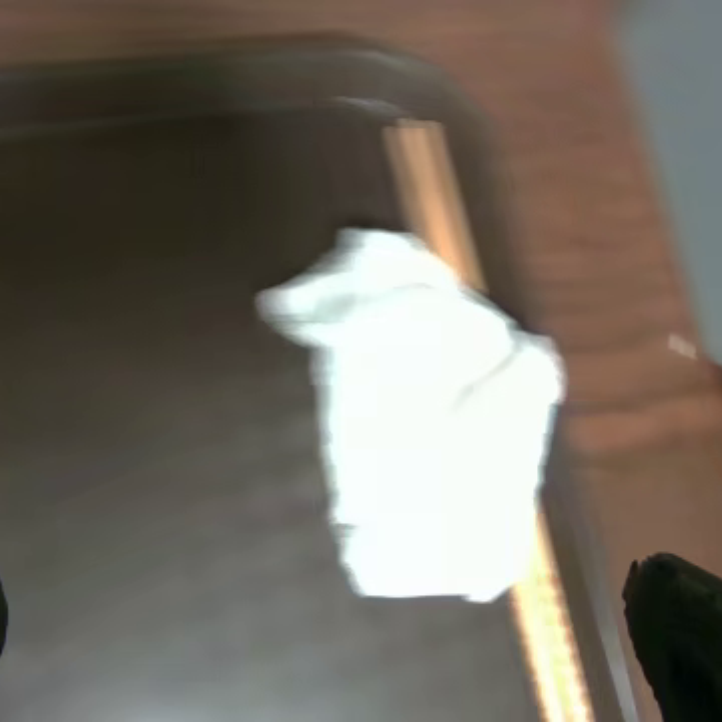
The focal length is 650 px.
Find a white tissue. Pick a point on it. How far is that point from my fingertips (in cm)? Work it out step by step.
Where the fingertips would meet: pixel (312, 591), depth ≈ 9.5 cm
White tissue: pixel (436, 378), depth ≈ 21.6 cm
Ahead = object depth - fingertip depth = 21.6 - 9.5 = 12.1 cm
Right of the fingertips ≈ 4.0 cm
Down from the fingertips ≈ -2.8 cm
Total distance = √(ahead² + right² + down²) = √(12.1² + 4.0² + (-2.8)²) = 13.0 cm
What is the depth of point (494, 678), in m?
0.225
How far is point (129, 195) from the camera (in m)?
0.207
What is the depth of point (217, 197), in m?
0.215
